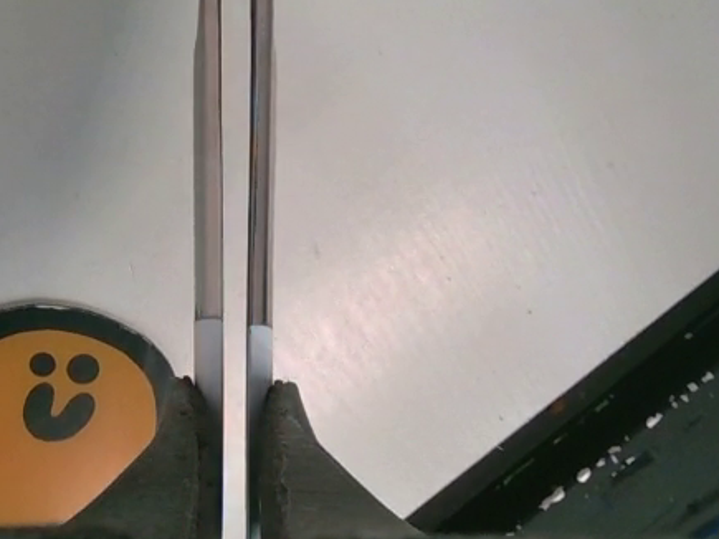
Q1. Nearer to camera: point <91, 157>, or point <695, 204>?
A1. Point <91, 157> is nearer the lens.

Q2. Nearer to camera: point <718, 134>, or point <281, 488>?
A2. Point <281, 488> is nearer the lens.

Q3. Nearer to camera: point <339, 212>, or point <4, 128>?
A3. Point <4, 128> is nearer the lens.

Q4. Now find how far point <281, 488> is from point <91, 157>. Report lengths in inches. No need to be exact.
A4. Looks like 6 inches.

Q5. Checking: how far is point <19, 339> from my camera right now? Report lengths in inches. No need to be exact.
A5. 8 inches or so.

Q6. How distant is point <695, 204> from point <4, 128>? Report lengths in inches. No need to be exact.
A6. My estimate is 9 inches.

